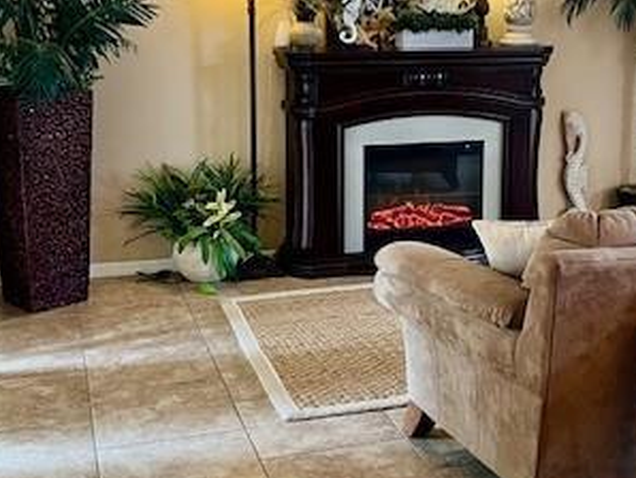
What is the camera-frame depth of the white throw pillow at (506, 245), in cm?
310.0
